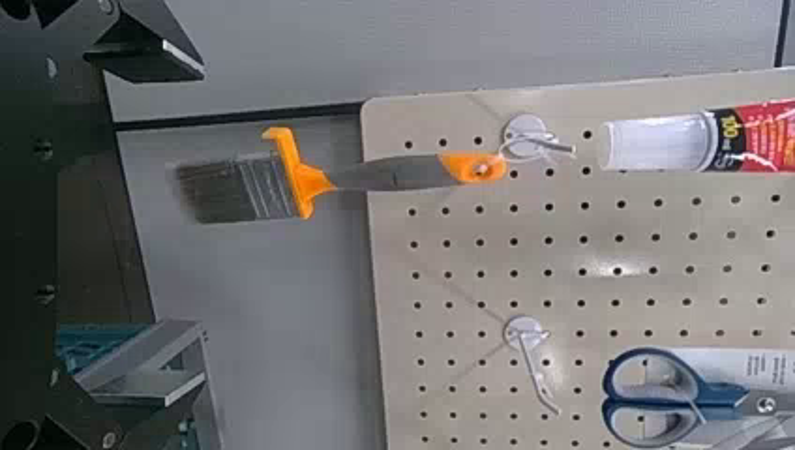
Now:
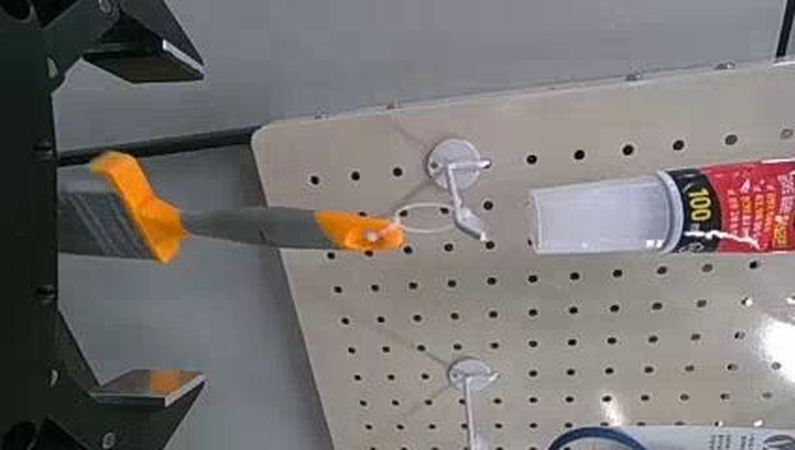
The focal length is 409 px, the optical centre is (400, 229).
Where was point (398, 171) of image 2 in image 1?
[479, 140]
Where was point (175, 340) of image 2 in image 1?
[247, 300]
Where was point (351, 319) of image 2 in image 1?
[421, 274]
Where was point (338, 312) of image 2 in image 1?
[410, 266]
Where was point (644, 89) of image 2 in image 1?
[675, 82]
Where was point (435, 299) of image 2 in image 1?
[498, 256]
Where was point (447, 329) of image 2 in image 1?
[506, 286]
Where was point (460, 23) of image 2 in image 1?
[531, 34]
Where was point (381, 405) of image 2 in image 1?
[437, 365]
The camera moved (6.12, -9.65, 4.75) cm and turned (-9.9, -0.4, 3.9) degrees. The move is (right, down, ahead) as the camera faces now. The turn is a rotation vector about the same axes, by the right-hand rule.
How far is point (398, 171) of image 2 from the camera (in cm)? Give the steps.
Same point in image 1: (479, 140)
Lens distortion: small
With the camera's turn undone = (479, 140) rotated by (9.9, 0.4, -3.9) degrees = (477, 56)
Parallax in y = 56 - 171 = -115 px
Pixels from centre = 56 - 229 = -173 px
Depth = (focal length * move down - pixels from centre * move ahead) / parallax = (409 * (-9.65) - (-173) * 4.75) / (-115) = (-3946.85 - (-821.75)) / (-115) = -3125.1 / (-115) = 27.2 cm
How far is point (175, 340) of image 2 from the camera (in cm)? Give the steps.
Same point in image 1: (247, 300)
Lens distortion: small
With the camera's turn undone = (247, 300) rotated by (9.9, 0.4, -3.9) degrees = (255, 238)
Parallax in y = 238 - 340 = -102 px
Pixels from centre = 238 - 229 = 9 px
Depth = (focal length * move down - pixels from centre * move ahead) / parallax = (409 * (-9.65) - 9 * 4.75) / (-102) = (-3946.85 - 42.75) / (-102) = -3989.6 / (-102) = 39.1 cm
